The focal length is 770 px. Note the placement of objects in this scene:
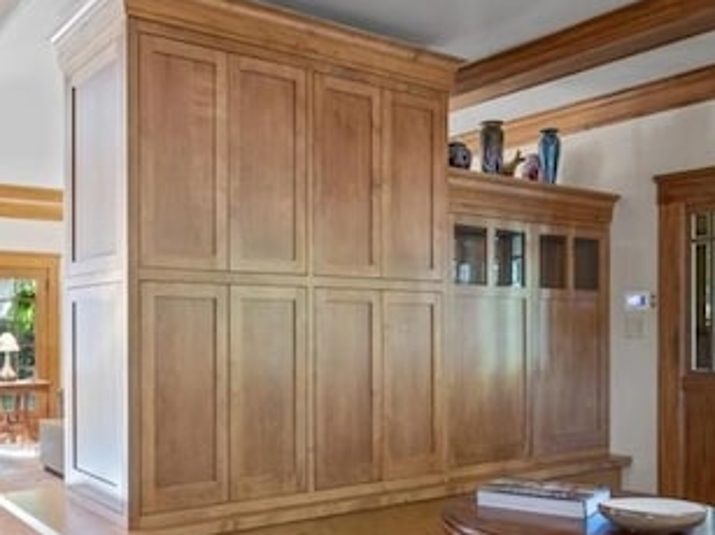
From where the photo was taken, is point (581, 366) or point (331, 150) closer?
point (331, 150)

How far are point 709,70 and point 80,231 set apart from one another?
359cm

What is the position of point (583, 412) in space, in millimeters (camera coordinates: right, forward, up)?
(1369, 4896, -909)

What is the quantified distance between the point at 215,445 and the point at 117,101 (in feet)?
4.79

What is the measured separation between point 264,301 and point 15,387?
16.6 ft

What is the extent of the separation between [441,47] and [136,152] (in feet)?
6.44

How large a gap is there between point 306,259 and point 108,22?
129 centimetres

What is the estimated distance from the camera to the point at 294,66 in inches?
138

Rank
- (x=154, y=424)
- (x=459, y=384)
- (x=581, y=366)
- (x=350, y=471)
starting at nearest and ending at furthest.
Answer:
(x=154, y=424)
(x=350, y=471)
(x=459, y=384)
(x=581, y=366)

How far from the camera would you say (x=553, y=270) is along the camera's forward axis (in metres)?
4.89

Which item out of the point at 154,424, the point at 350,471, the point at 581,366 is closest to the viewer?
the point at 154,424

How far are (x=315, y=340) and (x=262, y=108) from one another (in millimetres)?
1051

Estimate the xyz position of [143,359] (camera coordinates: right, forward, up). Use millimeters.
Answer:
(-843, 2913, -361)

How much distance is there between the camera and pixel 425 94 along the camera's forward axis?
402 centimetres

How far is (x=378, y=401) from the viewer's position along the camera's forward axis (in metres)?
3.67

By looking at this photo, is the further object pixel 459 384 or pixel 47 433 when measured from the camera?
pixel 47 433

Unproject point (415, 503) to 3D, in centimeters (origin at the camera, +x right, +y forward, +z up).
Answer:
(28, 385, -119)

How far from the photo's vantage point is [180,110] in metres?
3.12

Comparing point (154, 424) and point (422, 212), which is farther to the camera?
point (422, 212)

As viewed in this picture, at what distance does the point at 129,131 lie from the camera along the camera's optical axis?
297 cm

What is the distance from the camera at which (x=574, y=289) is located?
196 inches

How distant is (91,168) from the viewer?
3283mm

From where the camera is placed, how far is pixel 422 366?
12.8ft
